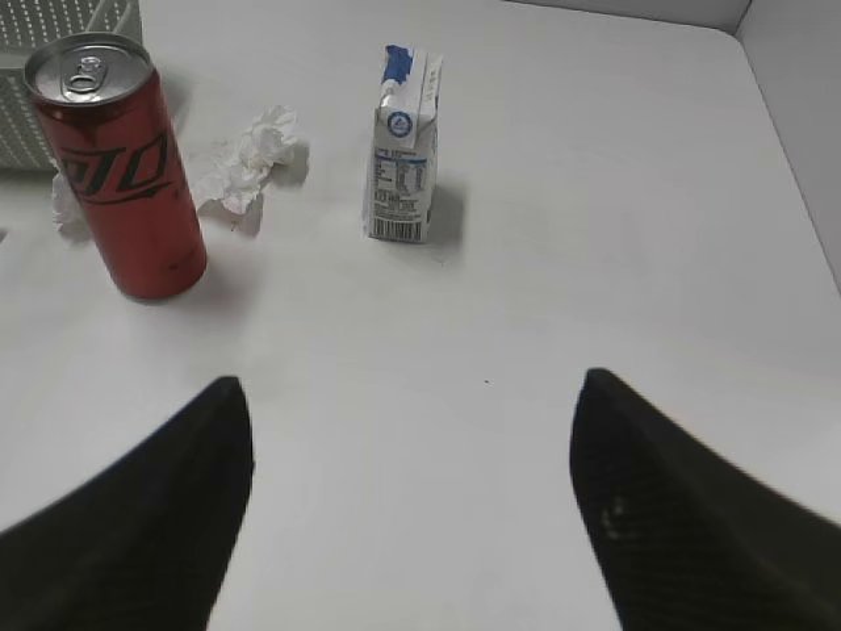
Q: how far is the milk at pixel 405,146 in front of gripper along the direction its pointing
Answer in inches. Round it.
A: 10 inches
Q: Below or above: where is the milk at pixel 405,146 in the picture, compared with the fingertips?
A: above
